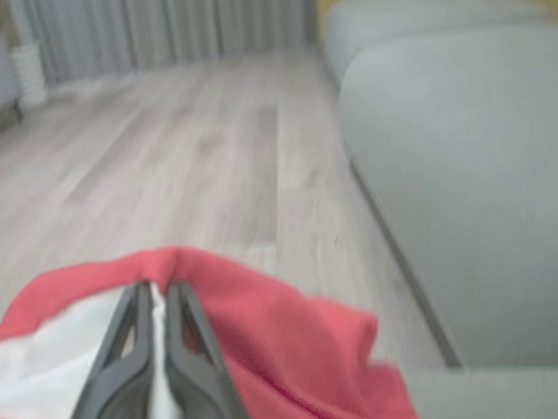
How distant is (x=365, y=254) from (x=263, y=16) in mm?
2691

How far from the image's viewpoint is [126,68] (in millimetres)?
3471

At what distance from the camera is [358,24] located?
183.7cm

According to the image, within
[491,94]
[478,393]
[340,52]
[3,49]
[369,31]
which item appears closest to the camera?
[478,393]

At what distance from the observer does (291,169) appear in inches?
62.25

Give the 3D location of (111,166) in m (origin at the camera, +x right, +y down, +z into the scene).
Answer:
(-0.646, -0.174, 1.764)

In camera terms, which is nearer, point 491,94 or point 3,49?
point 491,94

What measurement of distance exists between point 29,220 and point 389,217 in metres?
1.091

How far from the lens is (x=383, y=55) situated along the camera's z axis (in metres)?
1.246

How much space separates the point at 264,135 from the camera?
1906mm

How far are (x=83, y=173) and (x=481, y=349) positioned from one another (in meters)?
1.515

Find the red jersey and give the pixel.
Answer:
(280, 344)

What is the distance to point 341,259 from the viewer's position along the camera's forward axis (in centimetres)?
111.5

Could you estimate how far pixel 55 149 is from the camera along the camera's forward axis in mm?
2034

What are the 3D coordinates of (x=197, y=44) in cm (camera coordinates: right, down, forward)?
(-58.1, -118.3, 344.7)

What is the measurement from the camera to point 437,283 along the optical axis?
0.732 m

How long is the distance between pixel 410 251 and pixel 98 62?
3.248 meters

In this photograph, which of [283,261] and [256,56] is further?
[256,56]
